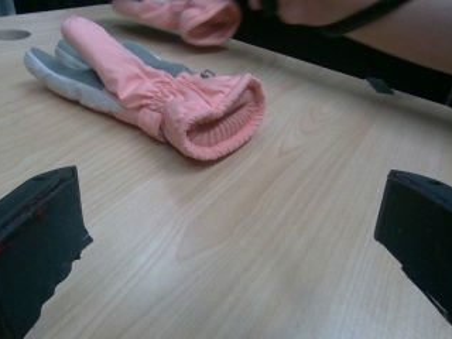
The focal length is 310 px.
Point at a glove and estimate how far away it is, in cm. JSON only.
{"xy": [197, 112], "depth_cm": 20.0}
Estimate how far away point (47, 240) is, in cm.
7.4
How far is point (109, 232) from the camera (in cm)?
16.7
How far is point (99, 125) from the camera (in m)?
0.250
